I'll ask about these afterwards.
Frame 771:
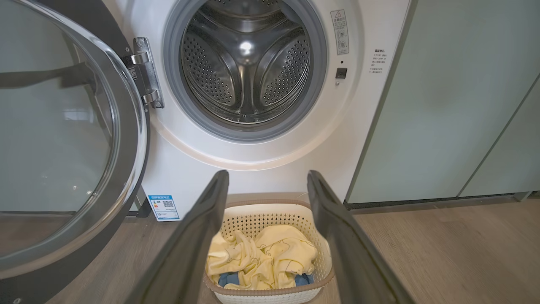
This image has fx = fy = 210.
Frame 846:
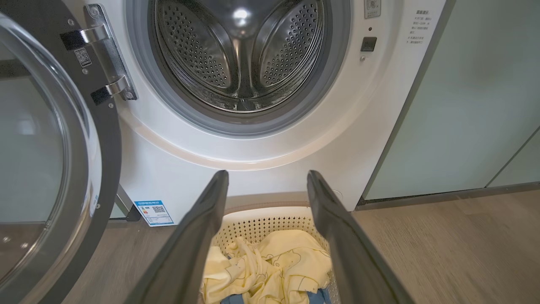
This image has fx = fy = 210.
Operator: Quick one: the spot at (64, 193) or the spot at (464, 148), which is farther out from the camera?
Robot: the spot at (464, 148)
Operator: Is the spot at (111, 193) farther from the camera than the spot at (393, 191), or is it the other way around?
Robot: the spot at (393, 191)
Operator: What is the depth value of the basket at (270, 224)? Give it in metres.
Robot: 0.523 m
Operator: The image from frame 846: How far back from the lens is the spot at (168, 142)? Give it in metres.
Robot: 0.413 m
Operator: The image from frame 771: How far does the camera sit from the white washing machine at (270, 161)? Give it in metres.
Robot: 0.560 m
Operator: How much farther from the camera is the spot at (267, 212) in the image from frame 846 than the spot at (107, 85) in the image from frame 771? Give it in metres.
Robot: 0.220 m
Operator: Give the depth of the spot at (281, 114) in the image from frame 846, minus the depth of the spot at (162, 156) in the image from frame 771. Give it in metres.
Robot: -0.104 m
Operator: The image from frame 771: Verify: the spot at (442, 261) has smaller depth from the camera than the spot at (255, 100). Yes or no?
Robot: no
